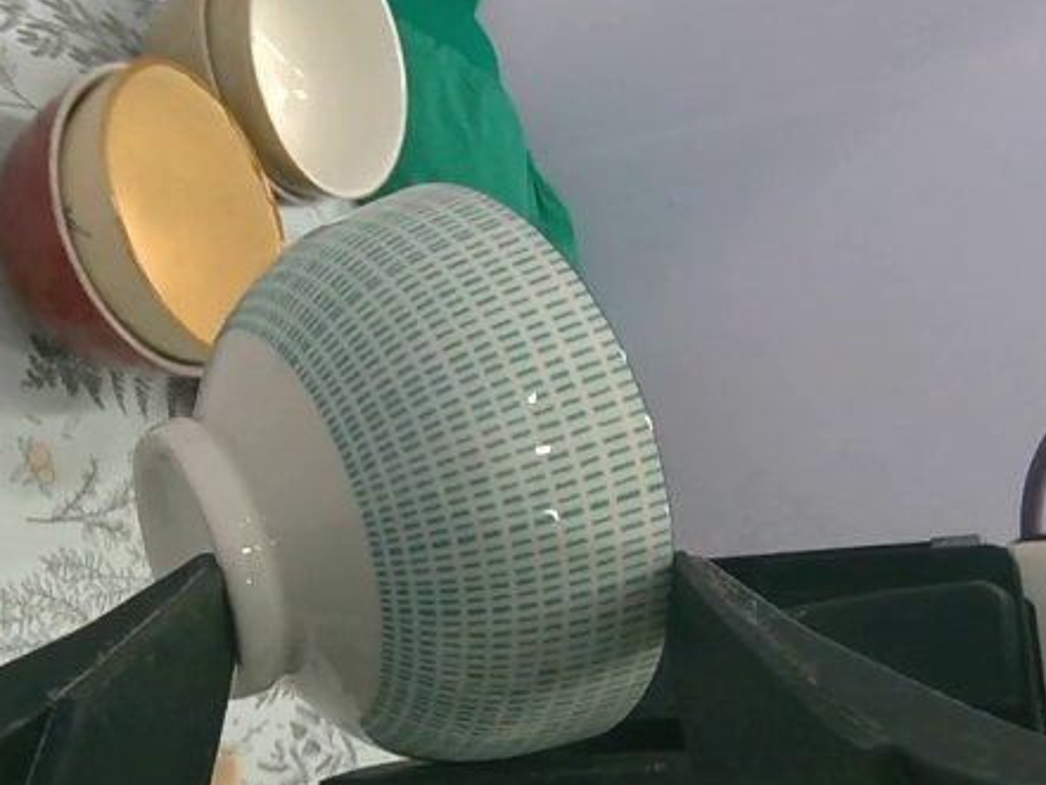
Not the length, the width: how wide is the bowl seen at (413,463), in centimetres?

6.9 cm.

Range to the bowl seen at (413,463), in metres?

0.130 m.

